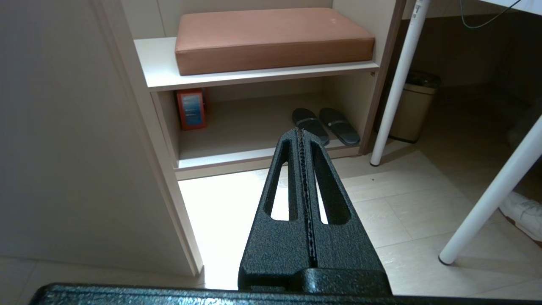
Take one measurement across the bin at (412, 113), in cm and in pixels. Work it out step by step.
True span ≈ 33.3 cm
Opposite edges: (403, 141), (426, 72)
Apparent span = √((426 - 403)² + (141 - 72)²) = 73 px
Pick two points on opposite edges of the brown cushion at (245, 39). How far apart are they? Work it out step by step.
True span ≈ 69.1 cm
Opposite edges: (176, 45), (367, 30)
Apparent span = √((367 - 176)² + (45 - 30)²) = 192 px
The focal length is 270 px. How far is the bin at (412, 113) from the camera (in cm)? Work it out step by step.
Depth = focal length · true span / apparent span = 270 · 33.3 / 73 = 123.2 cm
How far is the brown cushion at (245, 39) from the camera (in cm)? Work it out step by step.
Depth = focal length · true span / apparent span = 270 · 69.1 / 192 = 97.2 cm
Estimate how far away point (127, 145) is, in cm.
50.8
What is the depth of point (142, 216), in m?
0.651
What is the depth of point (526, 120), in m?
1.236
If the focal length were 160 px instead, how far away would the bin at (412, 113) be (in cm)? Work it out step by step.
Depth = focal length · true span / apparent span = 160 · 33.3 / 73 = 73.0 cm
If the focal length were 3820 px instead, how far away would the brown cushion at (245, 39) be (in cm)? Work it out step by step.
Depth = focal length · true span / apparent span = 3820 · 69.1 / 192 = 1374.8 cm
